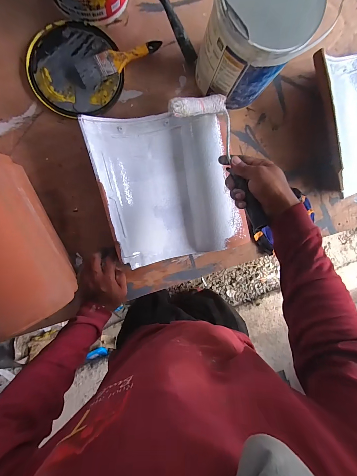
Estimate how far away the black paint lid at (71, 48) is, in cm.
50.9
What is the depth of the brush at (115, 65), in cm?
51.2
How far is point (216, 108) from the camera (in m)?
0.41
